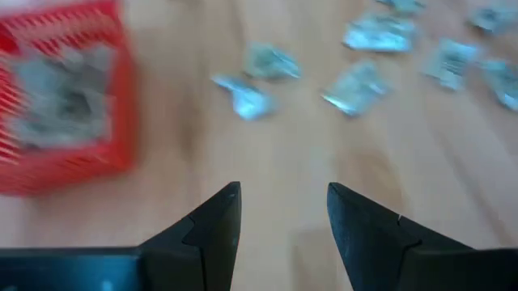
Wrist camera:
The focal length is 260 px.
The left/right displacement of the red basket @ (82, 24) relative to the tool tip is 16 cm to the left.
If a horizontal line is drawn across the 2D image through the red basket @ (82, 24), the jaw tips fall below it.
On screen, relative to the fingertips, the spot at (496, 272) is lower.
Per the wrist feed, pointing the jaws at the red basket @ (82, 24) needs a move up.
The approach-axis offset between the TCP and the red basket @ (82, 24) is 15 cm.
